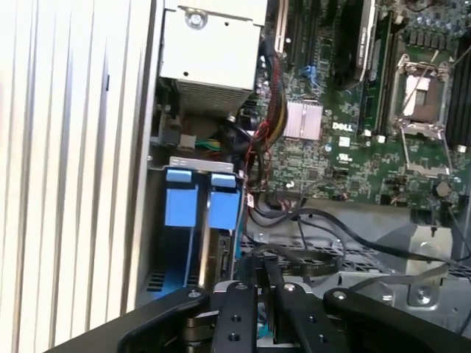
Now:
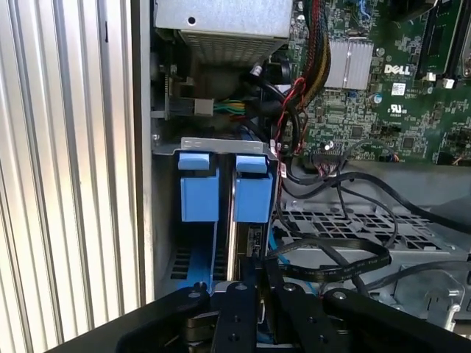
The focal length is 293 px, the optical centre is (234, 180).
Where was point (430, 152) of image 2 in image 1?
[373, 194]
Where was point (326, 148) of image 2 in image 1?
[287, 186]
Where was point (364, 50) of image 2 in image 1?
[316, 110]
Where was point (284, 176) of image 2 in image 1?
[251, 205]
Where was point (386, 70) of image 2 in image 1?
[334, 127]
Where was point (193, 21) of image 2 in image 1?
[186, 74]
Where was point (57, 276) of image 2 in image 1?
[26, 303]
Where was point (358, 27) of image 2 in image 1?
[311, 93]
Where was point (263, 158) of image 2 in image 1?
[233, 176]
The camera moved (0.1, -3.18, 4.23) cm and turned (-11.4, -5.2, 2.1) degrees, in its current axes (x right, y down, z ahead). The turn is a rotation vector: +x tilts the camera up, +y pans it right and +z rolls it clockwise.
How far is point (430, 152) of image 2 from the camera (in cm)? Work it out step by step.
In image 1: (373, 194)
Lens distortion: small
With the camera's turn undone = (373, 194) rotated by (11.4, 5.2, -2.1) degrees = (409, 129)
Parallax in y = 129 − 152 = -23 px
Pixels from centre = 129 − 180 = -51 px
Depth = (focal length × move down − pixels from centre × move ahead) / parallax = (293 × (-3.18) − (-51) × 4.23) / (-23) = (-931.74 − (-215.73)) / (-23) = -716.01 / (-23) = 31.1 cm
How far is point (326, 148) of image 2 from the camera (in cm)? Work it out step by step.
In image 1: (287, 186)
Lens distortion: small
With the camera's turn undone = (287, 186) rotated by (11.4, 5.2, -2.1) degrees = (315, 124)
Parallax in y = 124 − 148 = -24 px
Pixels from centre = 124 − 180 = -56 px
Depth = (focal length × move down − pixels from centre × move ahead) / parallax = (293 × (-3.18) − (-56) × 4.23) / (-24) = (-931.74 − (-236.88)) / (-24) = -694.86 / (-24) = 29.0 cm
